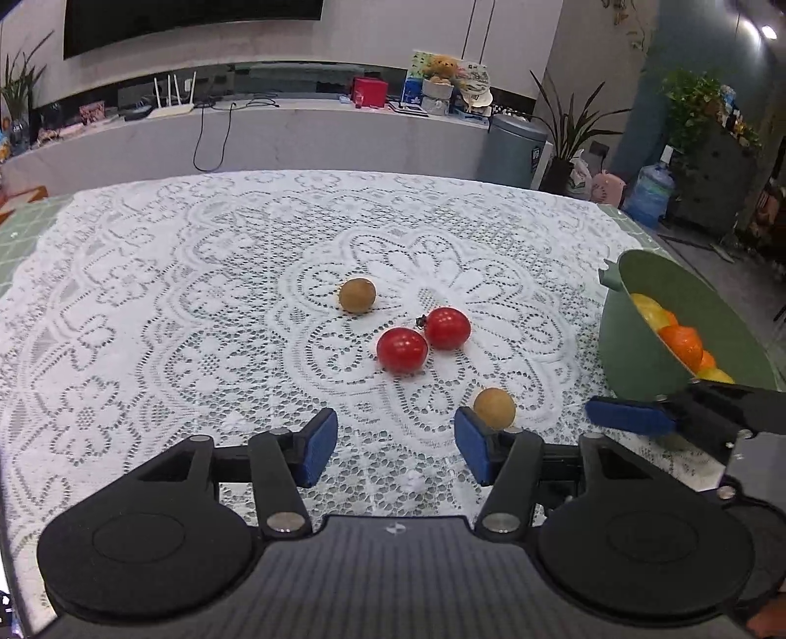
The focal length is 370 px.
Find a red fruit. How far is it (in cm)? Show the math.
Pixel: (402, 349)
Endpoints: (377, 350), (428, 350)
Size in the image = 428 - 377 = 51 px
Physical size ~ 3.3 cm
Depth = focal length * physical size / size in the image = 370 * 3.3 / 51 = 23.9 cm
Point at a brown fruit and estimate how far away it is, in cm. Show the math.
Pixel: (358, 294)
Endpoints: (338, 296), (375, 296)
Size in the image = 375 - 338 = 37 px
Physical size ~ 2.7 cm
Depth = focal length * physical size / size in the image = 370 * 2.7 / 37 = 27.0 cm
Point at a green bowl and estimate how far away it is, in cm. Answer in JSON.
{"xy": [639, 367], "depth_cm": 20.7}
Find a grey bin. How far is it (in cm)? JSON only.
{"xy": [514, 140], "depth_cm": 131.0}
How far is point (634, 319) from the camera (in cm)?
20.7
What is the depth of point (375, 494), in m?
0.180
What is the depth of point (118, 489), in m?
0.057
